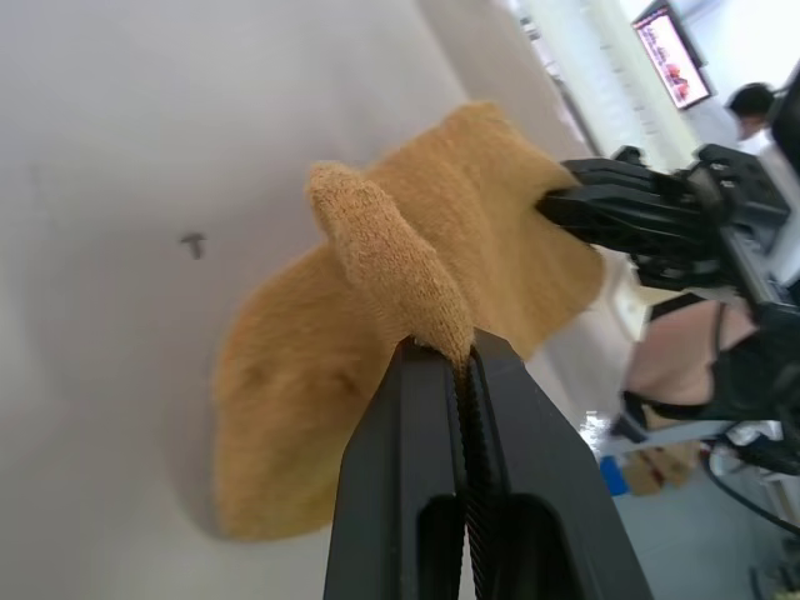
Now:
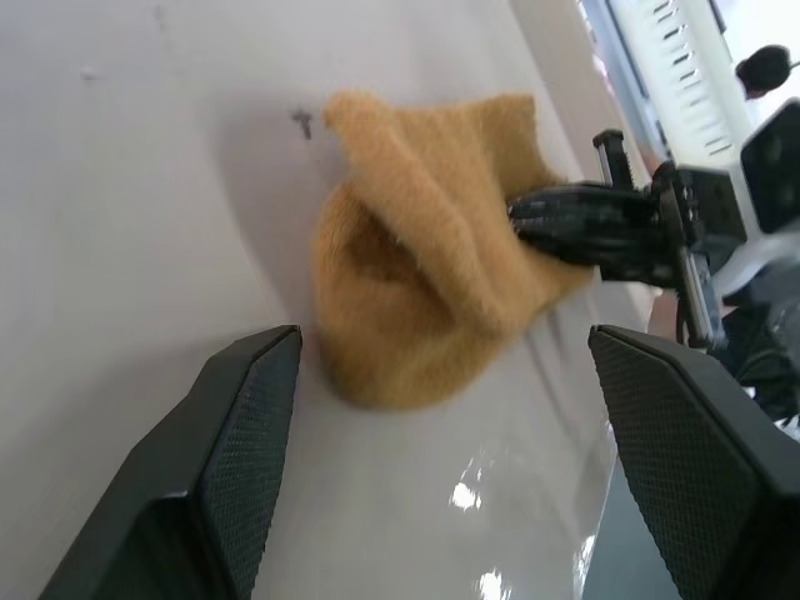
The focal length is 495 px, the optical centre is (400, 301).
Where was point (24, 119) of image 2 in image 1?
out of view
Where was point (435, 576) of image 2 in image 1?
out of view
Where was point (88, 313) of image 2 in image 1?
out of view
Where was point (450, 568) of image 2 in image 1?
out of view
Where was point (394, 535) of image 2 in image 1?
out of view
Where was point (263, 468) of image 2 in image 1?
on the gripper
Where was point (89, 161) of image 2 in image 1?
out of view
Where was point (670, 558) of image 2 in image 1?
on the gripper
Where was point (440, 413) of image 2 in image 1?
hidden
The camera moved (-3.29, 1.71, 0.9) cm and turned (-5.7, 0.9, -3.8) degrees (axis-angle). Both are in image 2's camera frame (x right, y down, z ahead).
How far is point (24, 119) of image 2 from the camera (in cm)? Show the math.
Same point in image 1: out of view, so can't triangulate
Estimated depth ≈ 7.5 cm
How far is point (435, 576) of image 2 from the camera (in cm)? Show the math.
Same point in image 1: out of view, so can't triangulate
Estimated depth ≈ 11.2 cm
